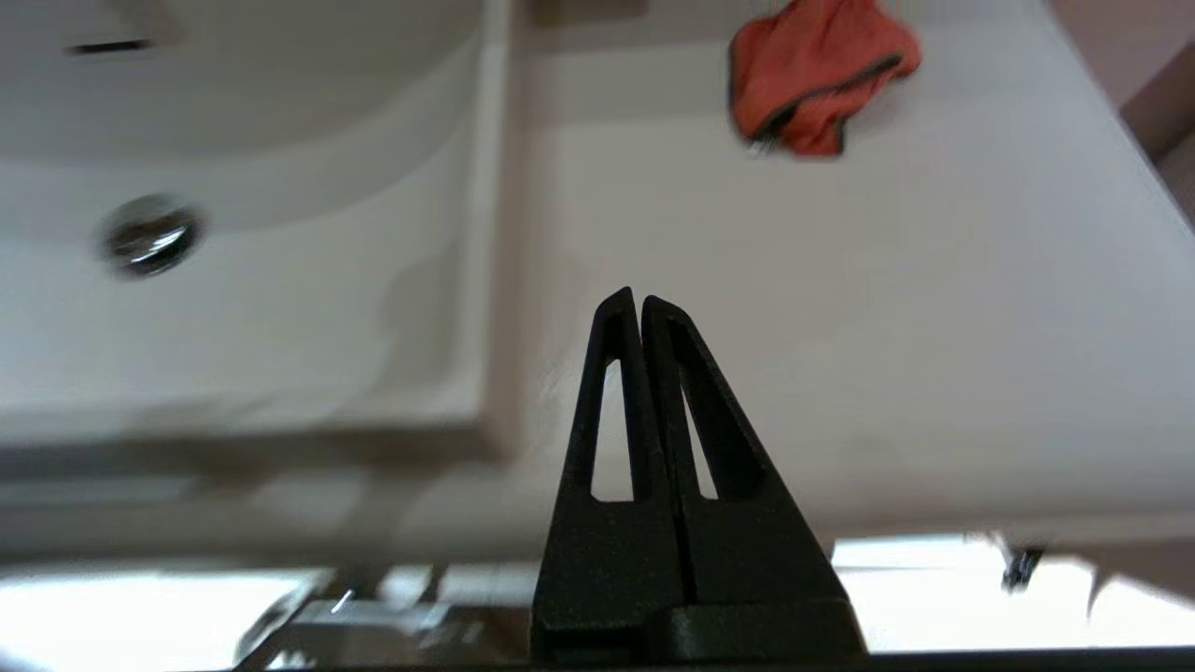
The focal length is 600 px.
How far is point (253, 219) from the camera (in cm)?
46.3
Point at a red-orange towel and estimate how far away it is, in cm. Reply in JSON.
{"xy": [819, 54], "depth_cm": 35.7}
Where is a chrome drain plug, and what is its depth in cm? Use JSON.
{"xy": [151, 227], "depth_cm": 45.6}
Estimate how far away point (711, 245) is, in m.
0.352
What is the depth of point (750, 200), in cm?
36.5
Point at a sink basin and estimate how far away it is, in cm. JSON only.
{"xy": [301, 113], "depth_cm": 47.1}
